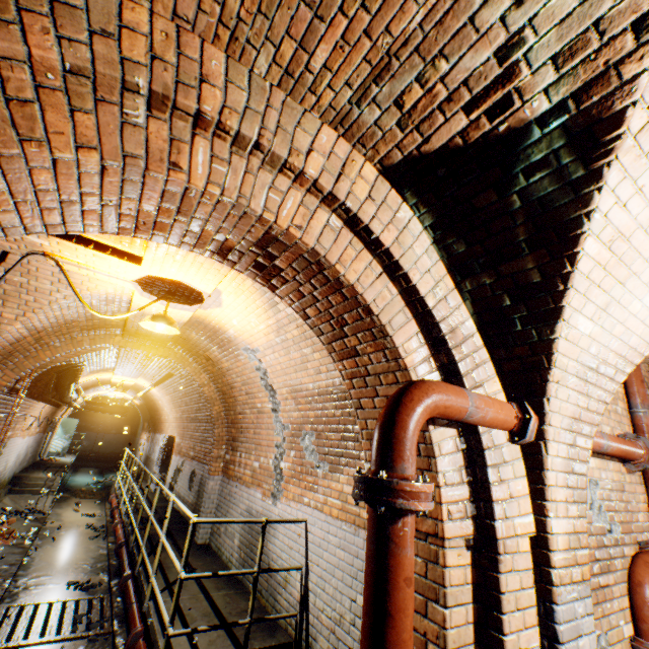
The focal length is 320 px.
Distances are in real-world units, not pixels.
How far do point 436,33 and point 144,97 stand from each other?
1.36 meters

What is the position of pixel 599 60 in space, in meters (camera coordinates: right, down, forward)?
(1.17, -1.12, 1.38)

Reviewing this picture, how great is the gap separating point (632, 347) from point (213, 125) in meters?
3.21

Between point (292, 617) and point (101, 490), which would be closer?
point (292, 617)

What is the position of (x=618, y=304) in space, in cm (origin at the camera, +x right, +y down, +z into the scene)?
(196, -13, 216)

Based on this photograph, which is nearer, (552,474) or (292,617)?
(552,474)

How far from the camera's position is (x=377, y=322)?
206 cm

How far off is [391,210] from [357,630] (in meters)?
3.75

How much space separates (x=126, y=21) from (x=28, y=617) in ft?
26.8

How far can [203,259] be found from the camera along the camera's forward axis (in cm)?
330

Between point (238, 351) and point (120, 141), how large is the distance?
171 inches

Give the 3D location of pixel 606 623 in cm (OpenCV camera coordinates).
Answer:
(222, 235, 255)

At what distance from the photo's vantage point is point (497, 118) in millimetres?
1681

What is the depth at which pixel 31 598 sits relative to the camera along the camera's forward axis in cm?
583

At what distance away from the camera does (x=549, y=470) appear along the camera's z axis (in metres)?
2.11

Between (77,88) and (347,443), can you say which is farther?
(347,443)

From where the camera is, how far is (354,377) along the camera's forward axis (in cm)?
249

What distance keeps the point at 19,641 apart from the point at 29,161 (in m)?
6.94

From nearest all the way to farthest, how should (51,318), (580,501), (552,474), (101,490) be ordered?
(552,474), (580,501), (51,318), (101,490)

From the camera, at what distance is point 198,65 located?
153 cm

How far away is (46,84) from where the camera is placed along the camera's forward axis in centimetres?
128

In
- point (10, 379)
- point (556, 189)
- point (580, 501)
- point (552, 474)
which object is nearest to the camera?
point (556, 189)

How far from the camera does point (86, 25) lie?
1.28m
